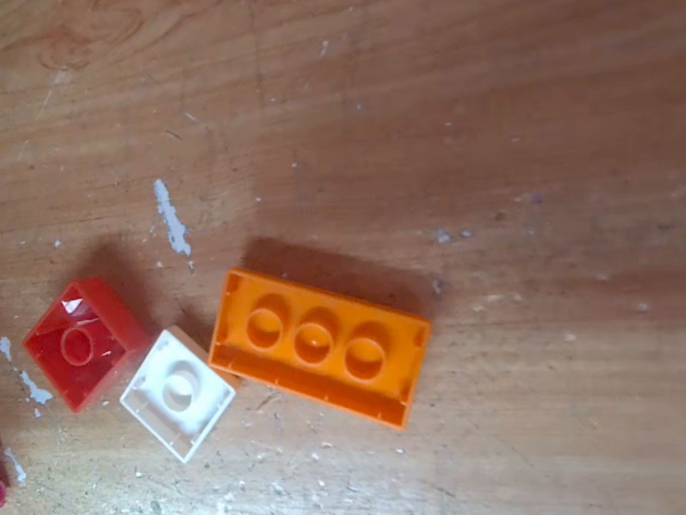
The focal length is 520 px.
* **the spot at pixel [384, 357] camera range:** 16.6 centimeters
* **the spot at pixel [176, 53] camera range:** 18.0 centimeters
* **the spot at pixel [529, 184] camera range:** 17.4 centimeters
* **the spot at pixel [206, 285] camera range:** 18.2 centimeters
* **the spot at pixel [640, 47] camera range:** 17.1 centimeters
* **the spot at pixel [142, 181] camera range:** 18.3 centimeters
